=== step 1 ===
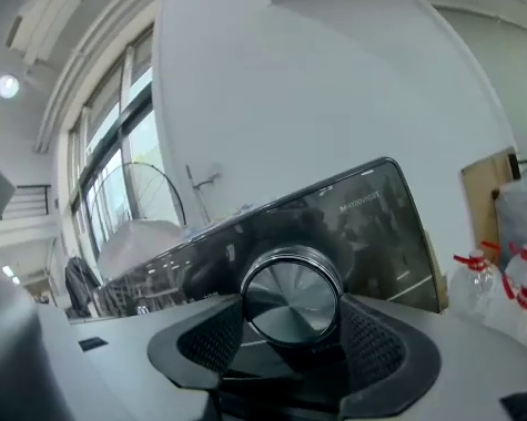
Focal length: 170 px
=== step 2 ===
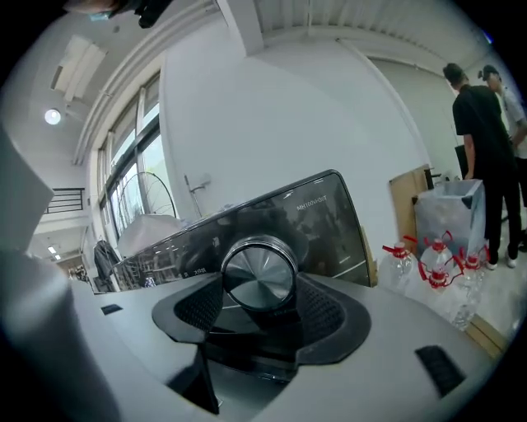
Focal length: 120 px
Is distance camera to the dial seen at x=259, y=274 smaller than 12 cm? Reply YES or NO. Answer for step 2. YES
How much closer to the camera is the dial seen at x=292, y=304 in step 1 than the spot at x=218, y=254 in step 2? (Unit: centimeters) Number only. 2.6
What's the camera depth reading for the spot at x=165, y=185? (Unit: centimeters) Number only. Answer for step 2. 119.4
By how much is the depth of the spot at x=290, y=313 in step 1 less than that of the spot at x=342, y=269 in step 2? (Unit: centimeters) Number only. 2.0
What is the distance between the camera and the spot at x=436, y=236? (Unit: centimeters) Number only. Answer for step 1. 61.9
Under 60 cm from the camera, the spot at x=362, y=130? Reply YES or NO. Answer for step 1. NO
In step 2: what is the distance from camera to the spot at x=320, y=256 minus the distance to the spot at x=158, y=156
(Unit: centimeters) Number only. -116.6
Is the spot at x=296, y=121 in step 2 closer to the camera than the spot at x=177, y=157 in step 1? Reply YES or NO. YES
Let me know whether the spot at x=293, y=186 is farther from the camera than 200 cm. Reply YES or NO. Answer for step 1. NO
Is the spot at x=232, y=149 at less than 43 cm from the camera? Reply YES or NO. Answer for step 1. NO
